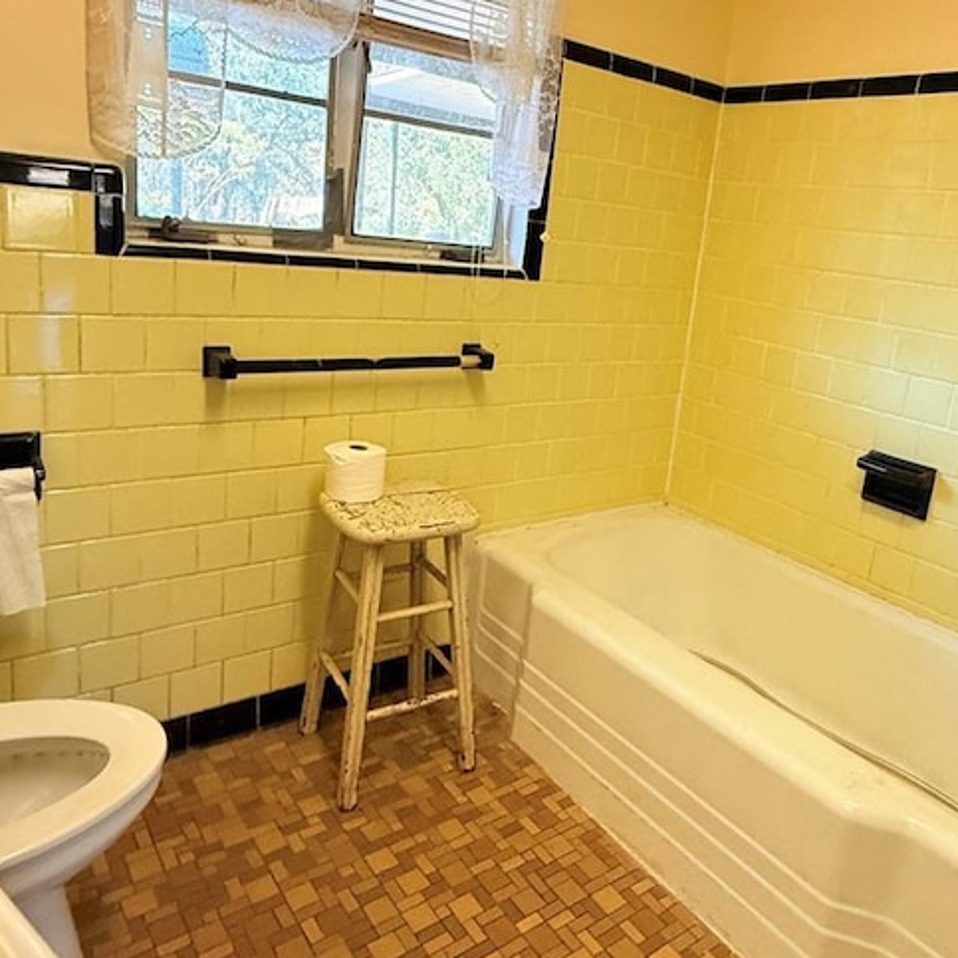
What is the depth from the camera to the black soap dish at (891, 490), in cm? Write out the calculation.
Edges: (856, 464), (934, 489)
Actual size across the view ≈ 22.2 cm
Apparent size = √((934 − 856)² + (489 − 464)²) = 82 px
Focal length ≈ 800 px
Distance from the camera = focal length × actual size ÷ apparent size = 800 × 22.2 ÷ 82 = 216.6 cm
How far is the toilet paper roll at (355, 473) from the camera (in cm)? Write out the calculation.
Edges: (355, 441), (355, 505)
Actual size across the view ≈ 15.4 cm
Apparent size = 505 − 441 = 64 px
Distance from the camera = focal length × actual size ÷ apparent size = 800 × 15.4 ÷ 64 = 192.5 cm
